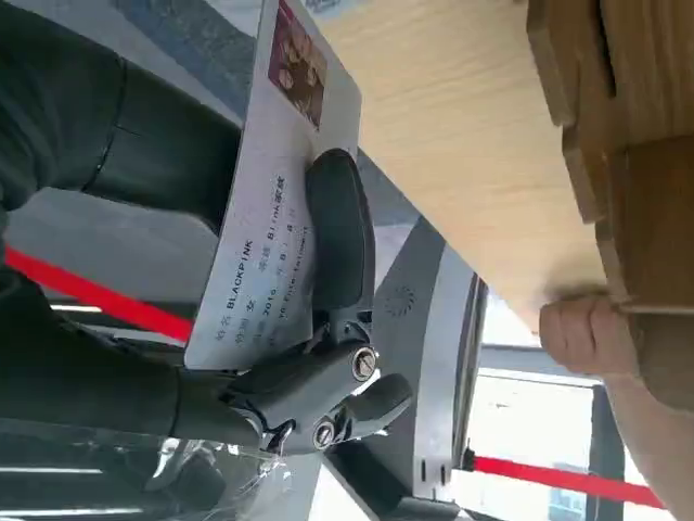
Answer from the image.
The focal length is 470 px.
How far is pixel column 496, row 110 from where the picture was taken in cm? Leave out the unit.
23.6
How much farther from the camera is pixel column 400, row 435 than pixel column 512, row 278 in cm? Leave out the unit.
72.3
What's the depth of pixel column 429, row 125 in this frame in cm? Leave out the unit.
25.7
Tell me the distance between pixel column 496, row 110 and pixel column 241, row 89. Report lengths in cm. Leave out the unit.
139.8
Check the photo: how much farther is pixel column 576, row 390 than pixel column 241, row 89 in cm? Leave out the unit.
173.0
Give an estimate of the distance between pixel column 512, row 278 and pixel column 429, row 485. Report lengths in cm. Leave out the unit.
89.8
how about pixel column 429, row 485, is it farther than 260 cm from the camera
No
